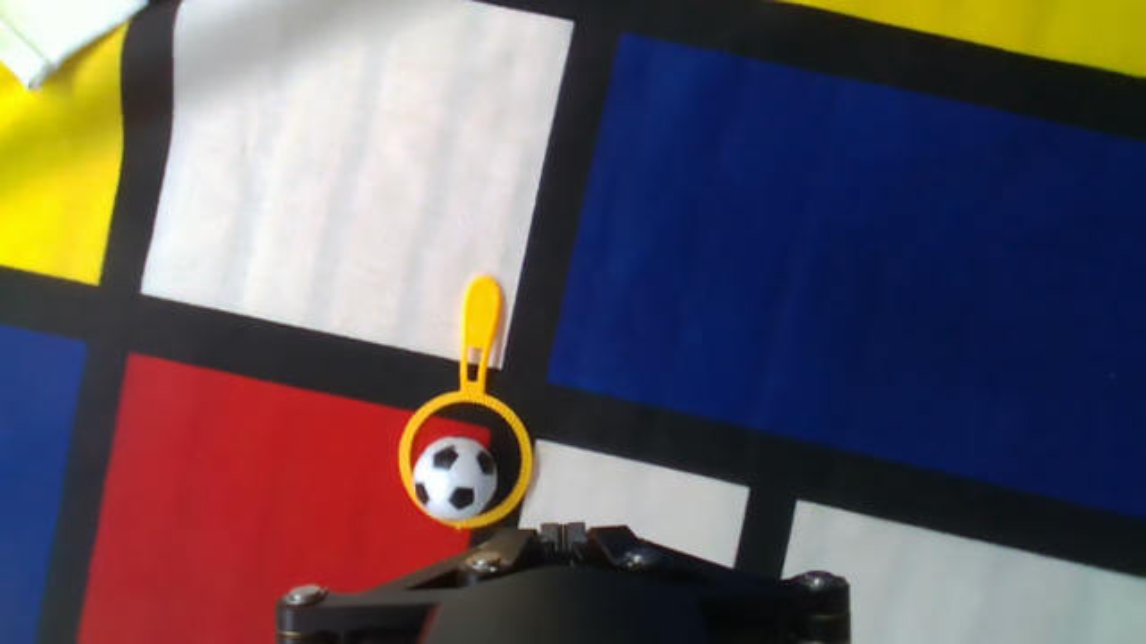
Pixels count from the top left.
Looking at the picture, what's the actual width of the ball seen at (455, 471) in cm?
about 3.3 centimeters
